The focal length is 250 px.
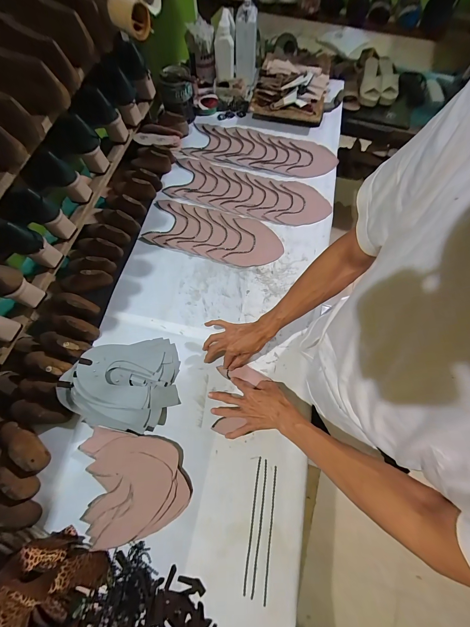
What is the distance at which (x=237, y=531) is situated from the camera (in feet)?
1.69

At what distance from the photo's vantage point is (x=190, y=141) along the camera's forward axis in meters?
0.86

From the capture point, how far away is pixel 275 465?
1.804ft

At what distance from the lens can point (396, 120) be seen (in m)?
1.15

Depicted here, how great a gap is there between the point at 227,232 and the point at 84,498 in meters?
0.75

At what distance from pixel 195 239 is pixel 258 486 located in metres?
0.66

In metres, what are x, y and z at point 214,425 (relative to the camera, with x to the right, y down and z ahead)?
(-0.048, 0.263, 0.578)

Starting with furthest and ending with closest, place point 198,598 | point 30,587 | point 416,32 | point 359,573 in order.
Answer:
point 359,573, point 416,32, point 198,598, point 30,587

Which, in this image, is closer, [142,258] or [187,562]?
[187,562]

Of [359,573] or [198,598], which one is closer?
[198,598]

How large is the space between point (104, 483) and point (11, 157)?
65.8 centimetres

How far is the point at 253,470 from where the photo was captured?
551 mm

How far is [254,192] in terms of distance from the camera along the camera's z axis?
80.5 cm

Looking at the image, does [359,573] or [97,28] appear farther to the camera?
[359,573]

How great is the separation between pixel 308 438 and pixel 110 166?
2.782 feet

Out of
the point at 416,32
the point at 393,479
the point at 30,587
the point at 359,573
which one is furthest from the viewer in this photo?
the point at 359,573

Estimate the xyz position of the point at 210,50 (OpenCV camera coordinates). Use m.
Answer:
(-0.086, -0.945, 0.884)

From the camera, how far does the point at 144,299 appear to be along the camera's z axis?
68.4 cm

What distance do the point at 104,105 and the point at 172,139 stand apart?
0.25 meters

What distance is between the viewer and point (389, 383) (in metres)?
0.28

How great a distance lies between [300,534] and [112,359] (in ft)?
1.78

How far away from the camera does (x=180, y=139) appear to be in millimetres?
869

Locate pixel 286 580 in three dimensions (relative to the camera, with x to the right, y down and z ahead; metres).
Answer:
(0.100, 0.522, 0.481)
